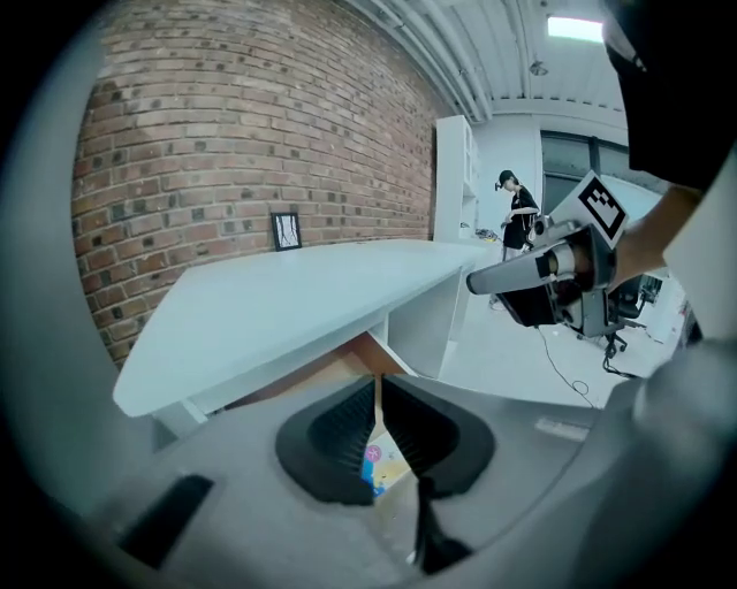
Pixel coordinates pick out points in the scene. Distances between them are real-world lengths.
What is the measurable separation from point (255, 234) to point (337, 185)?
460 mm

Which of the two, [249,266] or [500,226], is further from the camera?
[500,226]

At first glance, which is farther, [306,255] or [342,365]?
[306,255]

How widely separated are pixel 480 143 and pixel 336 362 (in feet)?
10.26

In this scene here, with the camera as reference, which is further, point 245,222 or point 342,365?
point 245,222

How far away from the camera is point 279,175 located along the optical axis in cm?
56.2

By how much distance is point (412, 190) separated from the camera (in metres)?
1.27

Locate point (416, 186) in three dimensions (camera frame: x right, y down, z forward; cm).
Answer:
(35.4, -87.5, 129.5)

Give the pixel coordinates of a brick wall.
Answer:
[232,127]

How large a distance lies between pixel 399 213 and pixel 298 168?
77.9 cm

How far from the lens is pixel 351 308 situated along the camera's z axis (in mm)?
183

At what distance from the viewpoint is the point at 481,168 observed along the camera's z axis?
1.90 meters

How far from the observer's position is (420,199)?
4.552 ft

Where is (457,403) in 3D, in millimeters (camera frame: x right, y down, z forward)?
(38, 50, 66)

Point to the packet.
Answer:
(379, 467)

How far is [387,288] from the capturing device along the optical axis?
0.797ft

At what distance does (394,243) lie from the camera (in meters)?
0.92

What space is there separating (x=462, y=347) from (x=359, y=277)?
1.28 meters

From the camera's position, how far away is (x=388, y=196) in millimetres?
1075
